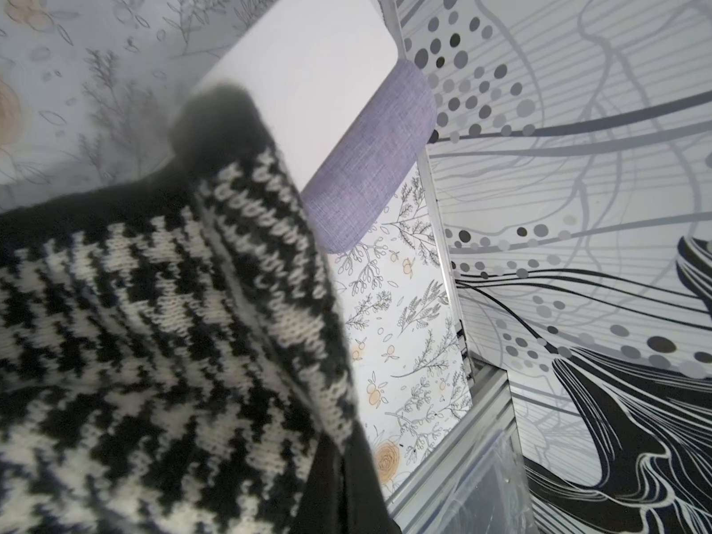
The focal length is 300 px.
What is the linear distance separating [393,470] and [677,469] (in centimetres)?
25.9

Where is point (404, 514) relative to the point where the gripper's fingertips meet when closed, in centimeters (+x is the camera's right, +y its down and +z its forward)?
(5.3, 18.6, 21.4)

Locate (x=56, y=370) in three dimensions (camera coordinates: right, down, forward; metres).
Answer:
(-0.140, 0.045, 0.133)

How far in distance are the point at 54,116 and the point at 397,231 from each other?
0.238 metres

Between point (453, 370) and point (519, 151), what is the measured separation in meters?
0.220

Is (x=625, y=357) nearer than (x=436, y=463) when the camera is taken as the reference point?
Yes

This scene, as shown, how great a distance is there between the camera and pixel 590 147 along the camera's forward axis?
24.8cm

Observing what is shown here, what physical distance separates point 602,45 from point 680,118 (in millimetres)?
69

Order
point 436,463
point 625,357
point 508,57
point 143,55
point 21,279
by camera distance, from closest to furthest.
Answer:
point 21,279 < point 143,55 < point 508,57 < point 625,357 < point 436,463

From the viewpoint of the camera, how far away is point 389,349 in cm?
28.5

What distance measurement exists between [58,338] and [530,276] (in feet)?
1.241

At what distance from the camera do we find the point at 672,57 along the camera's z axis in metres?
0.200

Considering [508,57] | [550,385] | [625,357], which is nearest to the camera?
[508,57]

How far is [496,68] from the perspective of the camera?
0.276m

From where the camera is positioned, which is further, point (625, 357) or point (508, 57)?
point (625, 357)

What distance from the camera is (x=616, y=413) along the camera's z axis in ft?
1.027

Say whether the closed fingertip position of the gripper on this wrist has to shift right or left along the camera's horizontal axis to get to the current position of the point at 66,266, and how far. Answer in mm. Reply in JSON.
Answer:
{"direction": "left", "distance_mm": 127}

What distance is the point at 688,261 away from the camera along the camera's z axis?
0.231 metres

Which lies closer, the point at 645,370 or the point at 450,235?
the point at 645,370

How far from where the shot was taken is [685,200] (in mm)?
220

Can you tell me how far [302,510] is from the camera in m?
0.061

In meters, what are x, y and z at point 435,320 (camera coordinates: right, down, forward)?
(0.082, 0.052, 0.318)

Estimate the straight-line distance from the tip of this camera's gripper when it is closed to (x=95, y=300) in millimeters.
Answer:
127

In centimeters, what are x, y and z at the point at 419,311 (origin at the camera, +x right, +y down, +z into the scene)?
(6.3, 4.2, 30.4)

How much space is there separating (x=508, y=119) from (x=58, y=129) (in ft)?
1.084

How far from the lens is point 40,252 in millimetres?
129

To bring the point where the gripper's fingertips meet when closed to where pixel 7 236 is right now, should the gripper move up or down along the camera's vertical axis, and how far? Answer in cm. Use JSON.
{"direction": "up", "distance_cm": 6.3}
